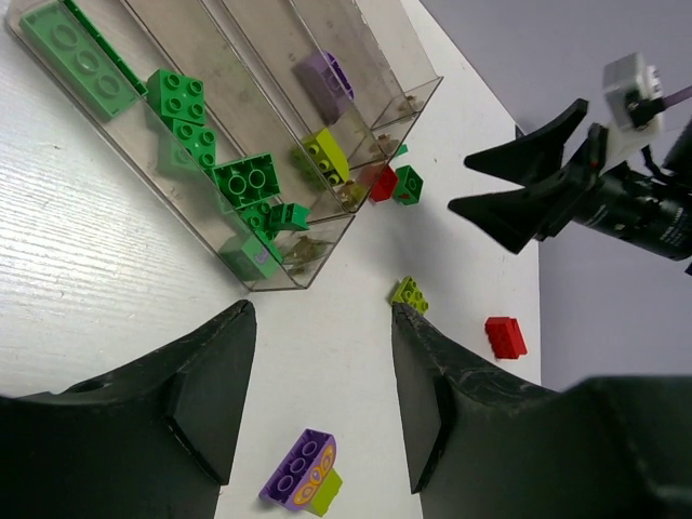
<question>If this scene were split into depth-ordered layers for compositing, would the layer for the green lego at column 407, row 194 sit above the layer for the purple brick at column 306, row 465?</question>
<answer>no</answer>
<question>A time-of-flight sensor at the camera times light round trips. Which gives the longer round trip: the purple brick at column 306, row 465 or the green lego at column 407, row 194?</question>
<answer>the green lego</answer>
